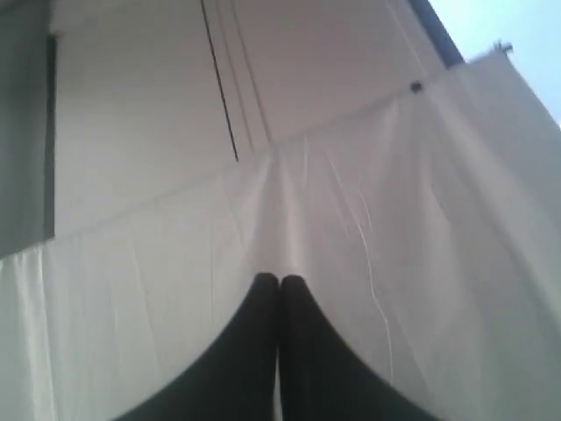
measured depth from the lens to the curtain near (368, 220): 27.4 cm
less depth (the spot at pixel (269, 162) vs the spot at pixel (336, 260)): The spot at pixel (336, 260)
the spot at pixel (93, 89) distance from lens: 41.0 cm
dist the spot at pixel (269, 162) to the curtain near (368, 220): 8.5 cm
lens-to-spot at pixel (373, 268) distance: 26.0 cm
